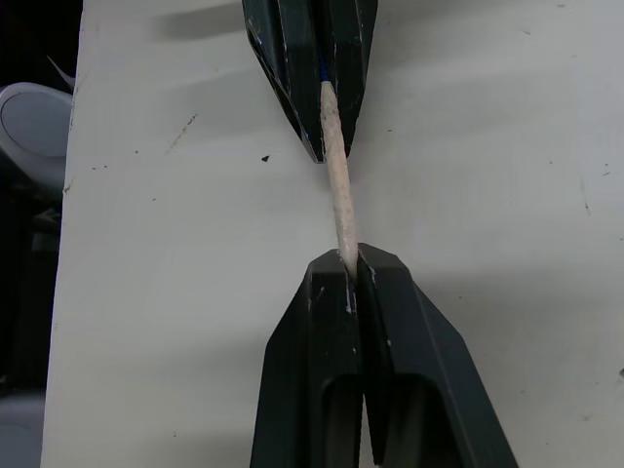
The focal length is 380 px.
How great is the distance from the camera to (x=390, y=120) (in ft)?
0.411

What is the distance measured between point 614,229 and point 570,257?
0.054ft

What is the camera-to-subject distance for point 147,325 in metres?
0.114

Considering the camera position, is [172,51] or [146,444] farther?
[172,51]

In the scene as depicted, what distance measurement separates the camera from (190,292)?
0.116 metres

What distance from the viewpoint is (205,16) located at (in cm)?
15.3

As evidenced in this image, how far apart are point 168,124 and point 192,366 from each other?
0.084 metres

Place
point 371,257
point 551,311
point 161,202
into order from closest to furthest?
point 371,257, point 551,311, point 161,202

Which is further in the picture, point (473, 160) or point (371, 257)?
point (473, 160)

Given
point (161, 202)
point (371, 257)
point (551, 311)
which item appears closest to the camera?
point (371, 257)

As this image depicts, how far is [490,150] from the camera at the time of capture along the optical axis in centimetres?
12.0

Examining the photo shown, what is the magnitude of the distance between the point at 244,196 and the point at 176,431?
0.071 meters

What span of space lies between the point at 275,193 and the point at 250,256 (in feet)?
0.072

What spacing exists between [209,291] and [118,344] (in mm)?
32

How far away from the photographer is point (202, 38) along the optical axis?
14.8 cm

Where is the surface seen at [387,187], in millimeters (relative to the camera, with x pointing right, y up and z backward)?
(23, 13, -118)

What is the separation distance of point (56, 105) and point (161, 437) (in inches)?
13.08

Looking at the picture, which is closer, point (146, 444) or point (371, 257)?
point (371, 257)

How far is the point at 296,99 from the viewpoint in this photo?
3.67 inches

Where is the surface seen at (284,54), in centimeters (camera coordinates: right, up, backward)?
(-0.7, 4.2, -9.0)

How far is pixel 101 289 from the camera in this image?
0.120 meters

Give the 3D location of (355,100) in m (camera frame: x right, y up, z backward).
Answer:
(0.011, 0.033, -0.096)

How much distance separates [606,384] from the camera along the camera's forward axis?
97 mm
